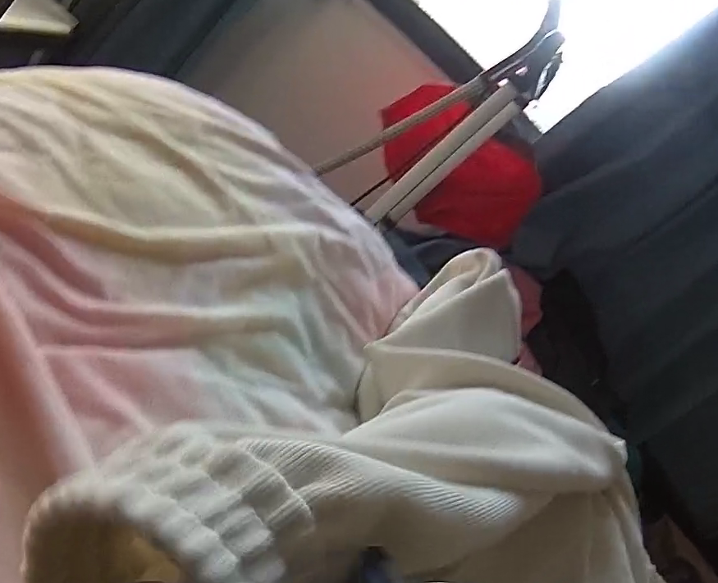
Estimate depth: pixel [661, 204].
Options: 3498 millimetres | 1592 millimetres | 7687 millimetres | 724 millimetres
1592 millimetres
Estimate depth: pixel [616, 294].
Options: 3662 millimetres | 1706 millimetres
1706 millimetres
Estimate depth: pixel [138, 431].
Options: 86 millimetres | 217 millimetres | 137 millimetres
217 millimetres
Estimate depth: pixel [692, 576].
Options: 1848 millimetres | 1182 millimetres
1182 millimetres
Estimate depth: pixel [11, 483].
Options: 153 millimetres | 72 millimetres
153 millimetres
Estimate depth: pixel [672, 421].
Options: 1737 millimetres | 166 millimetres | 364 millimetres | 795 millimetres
1737 millimetres
